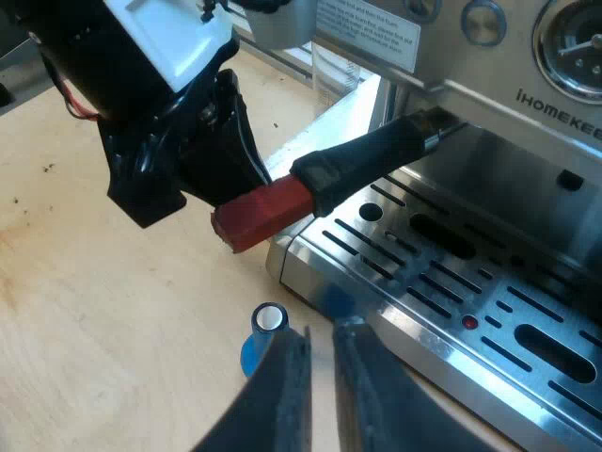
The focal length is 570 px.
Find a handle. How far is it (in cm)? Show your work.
Pixel: (367, 160)
Endpoints: (322, 150), (349, 196)
Size in the image = √((349 − 322)² + (196 − 150)²) = 53 px
Real size ≈ 2.7 cm
Distance from the camera = focal length × real size ÷ size in the image = 570 × 2.7 ÷ 53 = 29.0 cm
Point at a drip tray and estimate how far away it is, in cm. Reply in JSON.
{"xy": [451, 273], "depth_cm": 42.3}
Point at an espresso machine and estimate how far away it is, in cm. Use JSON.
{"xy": [527, 104], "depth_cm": 24.4}
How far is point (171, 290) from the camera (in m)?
0.476
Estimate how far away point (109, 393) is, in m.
0.422
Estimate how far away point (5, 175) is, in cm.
55.3
